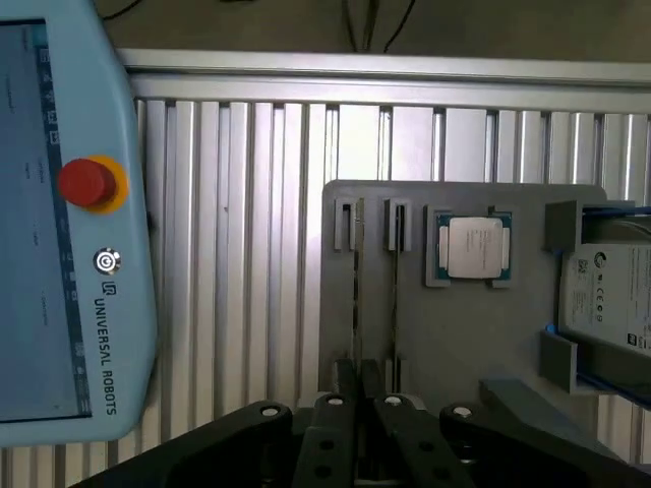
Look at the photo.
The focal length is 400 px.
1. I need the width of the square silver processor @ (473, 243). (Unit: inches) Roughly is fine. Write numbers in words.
two inches
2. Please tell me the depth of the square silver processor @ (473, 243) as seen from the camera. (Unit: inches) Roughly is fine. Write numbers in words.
eleven inches
